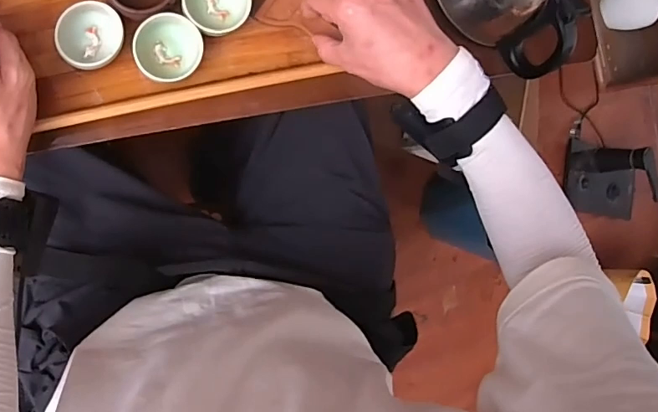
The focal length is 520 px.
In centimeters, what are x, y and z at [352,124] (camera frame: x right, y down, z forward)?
(2.9, -9.5, 60.3)

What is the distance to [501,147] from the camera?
38.0 centimetres

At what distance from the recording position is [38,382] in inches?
18.58

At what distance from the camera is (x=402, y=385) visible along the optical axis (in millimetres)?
1342

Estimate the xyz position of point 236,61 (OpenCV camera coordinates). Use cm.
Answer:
(-7.9, -12.7, 43.4)

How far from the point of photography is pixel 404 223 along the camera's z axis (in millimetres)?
1241

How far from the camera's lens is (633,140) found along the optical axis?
157.8 cm

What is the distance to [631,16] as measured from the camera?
57.77 inches

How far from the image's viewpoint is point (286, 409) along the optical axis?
308 mm

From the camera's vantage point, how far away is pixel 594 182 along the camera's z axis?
152.6 cm

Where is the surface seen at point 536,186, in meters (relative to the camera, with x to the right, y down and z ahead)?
(0.167, -0.012, 0.386)

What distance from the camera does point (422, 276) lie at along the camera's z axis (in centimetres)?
127.8

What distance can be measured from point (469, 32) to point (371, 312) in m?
0.319
